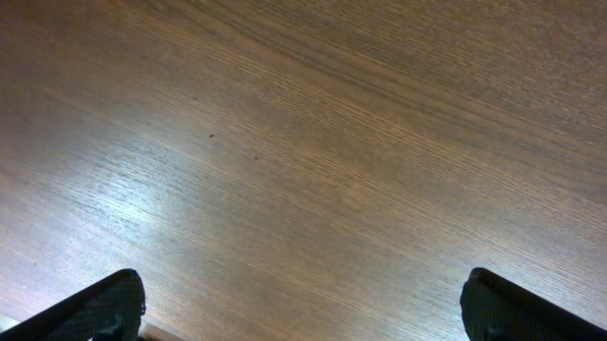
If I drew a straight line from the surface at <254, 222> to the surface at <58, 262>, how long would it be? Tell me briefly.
Around 8.9 inches, point to point.

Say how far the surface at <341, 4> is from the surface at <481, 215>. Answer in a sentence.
I get 7.4 inches.

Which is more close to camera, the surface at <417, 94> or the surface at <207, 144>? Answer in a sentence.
The nearer one is the surface at <417, 94>.

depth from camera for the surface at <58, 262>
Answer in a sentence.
That's 13.7 inches.

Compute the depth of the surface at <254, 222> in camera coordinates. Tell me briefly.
11.4 inches, roughly.

